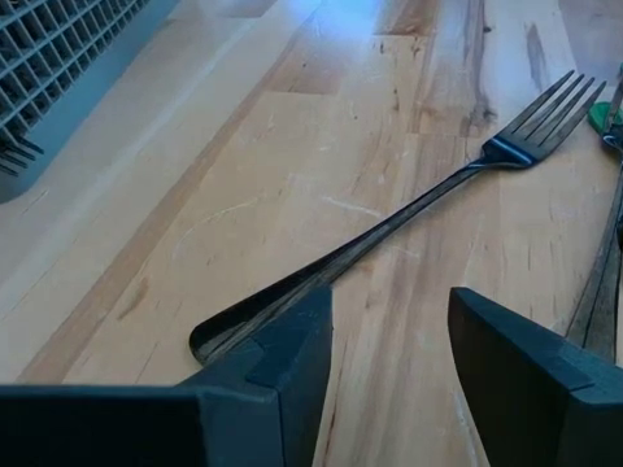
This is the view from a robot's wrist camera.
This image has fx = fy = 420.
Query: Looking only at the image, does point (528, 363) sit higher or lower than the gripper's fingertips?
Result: lower
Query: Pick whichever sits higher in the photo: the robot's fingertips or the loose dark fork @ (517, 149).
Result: the loose dark fork @ (517, 149)
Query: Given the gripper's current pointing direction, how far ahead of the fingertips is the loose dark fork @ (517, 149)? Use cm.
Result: 9.2 cm
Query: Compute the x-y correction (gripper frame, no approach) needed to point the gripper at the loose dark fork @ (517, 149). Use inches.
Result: 2.6 in right; 1.1 in up
